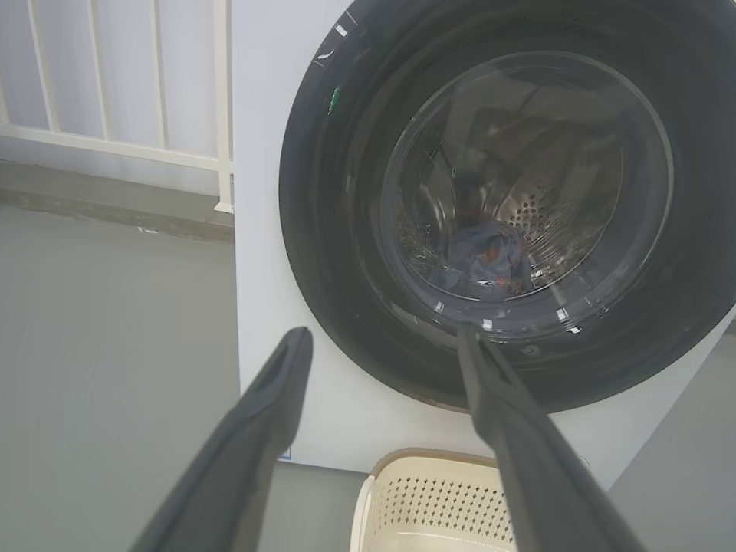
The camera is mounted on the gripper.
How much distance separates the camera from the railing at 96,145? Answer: I'd say 110.1 centimeters.
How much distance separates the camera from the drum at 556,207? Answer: I'd say 41.3 centimeters.
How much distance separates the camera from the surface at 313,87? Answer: I'd say 29.9 centimeters.
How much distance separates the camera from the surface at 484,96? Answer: I'd say 33.6 centimeters.
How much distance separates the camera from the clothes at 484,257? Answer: I'd say 47.9 centimeters.
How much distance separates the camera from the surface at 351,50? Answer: I'd say 28.5 centimeters.
